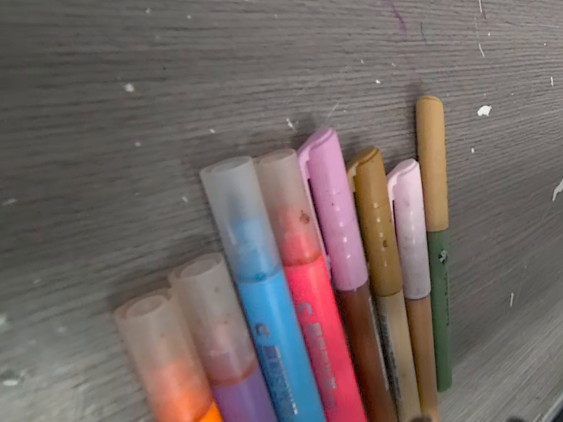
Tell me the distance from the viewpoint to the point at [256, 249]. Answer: 16.8 cm
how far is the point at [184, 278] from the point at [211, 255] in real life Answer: 1.3 cm
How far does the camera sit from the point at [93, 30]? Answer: 15.0 cm
